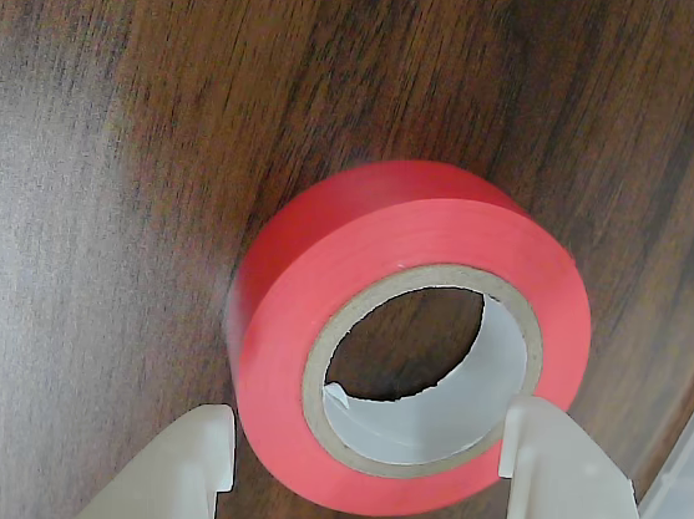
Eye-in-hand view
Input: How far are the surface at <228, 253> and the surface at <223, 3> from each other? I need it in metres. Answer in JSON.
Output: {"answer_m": 0.071}
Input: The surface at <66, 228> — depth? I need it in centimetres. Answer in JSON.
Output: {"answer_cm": 14.8}
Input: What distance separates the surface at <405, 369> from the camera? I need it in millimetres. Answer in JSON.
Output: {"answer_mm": 190}
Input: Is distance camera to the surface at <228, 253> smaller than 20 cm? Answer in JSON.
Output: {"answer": true}
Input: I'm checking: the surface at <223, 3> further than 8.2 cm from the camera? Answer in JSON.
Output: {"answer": true}
